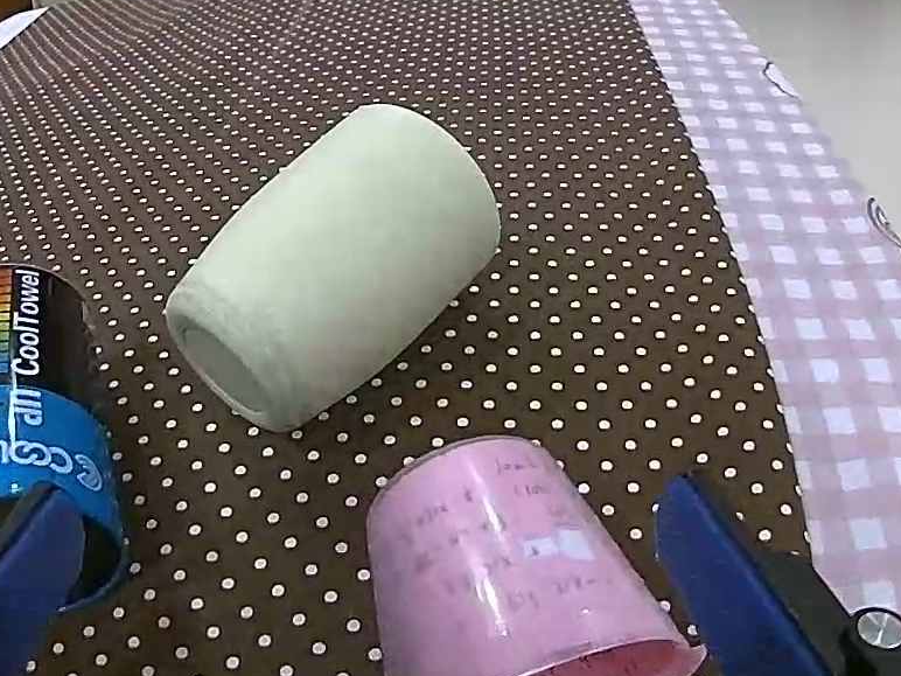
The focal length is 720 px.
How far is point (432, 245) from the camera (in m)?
0.23
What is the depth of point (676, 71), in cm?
42.0
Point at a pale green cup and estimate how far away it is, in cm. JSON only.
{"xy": [336, 297], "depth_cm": 21.6}
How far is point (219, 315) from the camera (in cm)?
20.5
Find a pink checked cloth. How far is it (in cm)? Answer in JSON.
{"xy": [832, 285], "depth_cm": 26.2}
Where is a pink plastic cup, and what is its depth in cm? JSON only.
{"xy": [511, 600], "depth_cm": 13.5}
